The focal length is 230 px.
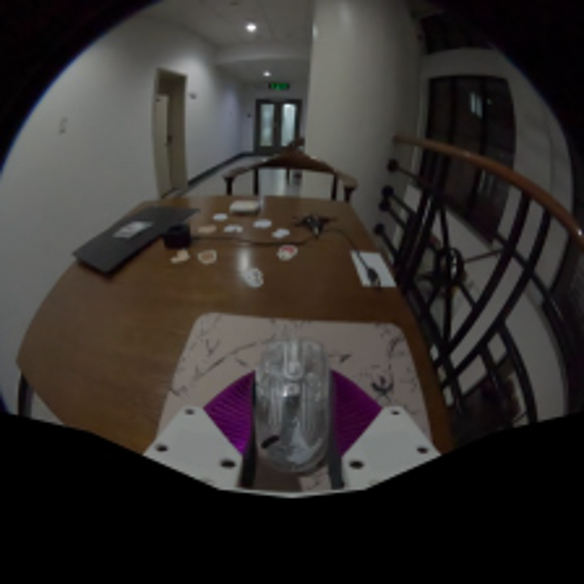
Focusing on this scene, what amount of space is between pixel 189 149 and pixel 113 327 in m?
4.096

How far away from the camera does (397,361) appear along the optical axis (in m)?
0.238

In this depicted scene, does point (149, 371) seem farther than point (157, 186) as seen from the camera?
No

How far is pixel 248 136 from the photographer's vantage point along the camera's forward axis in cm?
560.4

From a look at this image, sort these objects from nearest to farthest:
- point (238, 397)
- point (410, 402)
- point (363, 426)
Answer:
point (363, 426) < point (238, 397) < point (410, 402)

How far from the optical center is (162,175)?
9.269 ft

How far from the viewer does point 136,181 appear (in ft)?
6.614

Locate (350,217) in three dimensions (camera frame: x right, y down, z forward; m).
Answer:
(0.154, -0.195, 0.570)

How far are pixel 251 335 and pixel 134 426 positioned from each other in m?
0.175

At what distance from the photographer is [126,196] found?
6.278ft

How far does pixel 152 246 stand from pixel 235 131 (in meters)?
6.397

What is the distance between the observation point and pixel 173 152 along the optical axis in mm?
2825

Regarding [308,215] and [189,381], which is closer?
[189,381]

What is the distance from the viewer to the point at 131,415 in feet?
0.522

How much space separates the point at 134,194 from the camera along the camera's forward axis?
204.5cm

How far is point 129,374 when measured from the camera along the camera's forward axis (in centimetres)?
19.5

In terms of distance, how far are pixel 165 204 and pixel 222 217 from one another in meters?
0.267

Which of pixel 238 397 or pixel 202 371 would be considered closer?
pixel 238 397

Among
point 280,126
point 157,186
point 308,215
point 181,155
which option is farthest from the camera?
point 280,126

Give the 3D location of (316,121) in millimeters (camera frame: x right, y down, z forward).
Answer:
(174, -1219, 1293)

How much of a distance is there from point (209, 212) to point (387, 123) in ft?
4.251

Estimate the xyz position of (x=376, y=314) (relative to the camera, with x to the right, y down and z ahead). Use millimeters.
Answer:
(116, 32, 299)

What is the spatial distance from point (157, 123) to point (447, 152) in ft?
11.688
